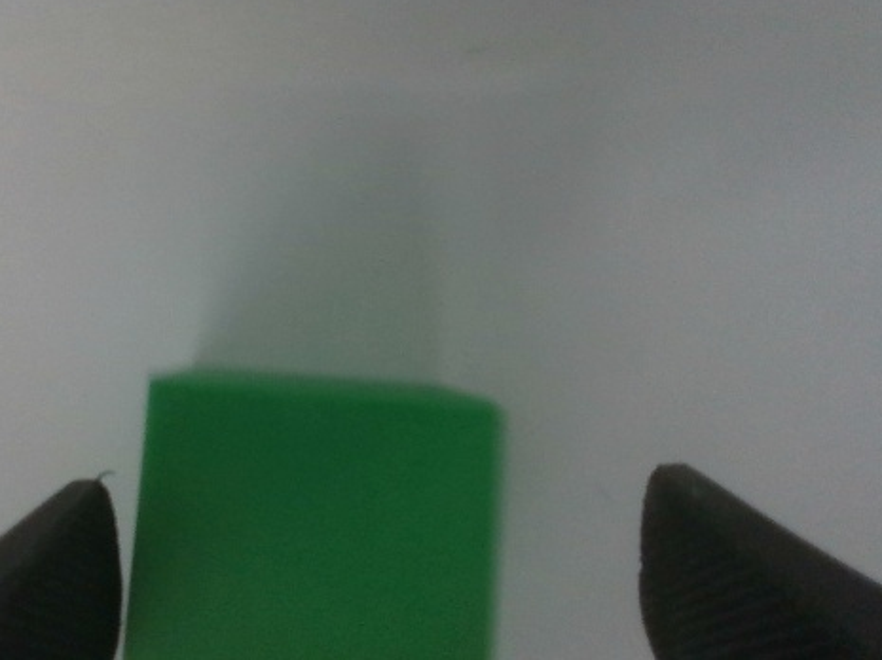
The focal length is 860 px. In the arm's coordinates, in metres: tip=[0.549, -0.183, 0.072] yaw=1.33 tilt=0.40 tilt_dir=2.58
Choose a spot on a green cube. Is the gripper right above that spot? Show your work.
Green cube: pixel (321, 518)
Going straight down, the gripper lands at: (361, 517)
Gap right in the picture: about -0.006 m
Gap up in the picture: about 0.001 m
Picture right, in the arm's axes = (cos(yaw), sin(yaw)) = (cos(1.33), sin(1.33)) = (0.238, 0.971)
Picture up, in the arm's axes = (-sin(yaw), cos(yaw)) = (-0.971, 0.238)
Move = gap right * picture right + gap up * picture up = -0.006 * (0.238, 0.971) + 0.001 * (-0.971, 0.238) = (-0.002, -0.006) m
Goal = tip + move = (0.549, -0.183) + (-0.002, -0.006) = (0.547, -0.189) m
Length of the move = sqrt((-0.002)^2 + (-0.006)^2) = 0.006 m
Lined up (within 0.02 m)? 0.006 < 0.02, so yes
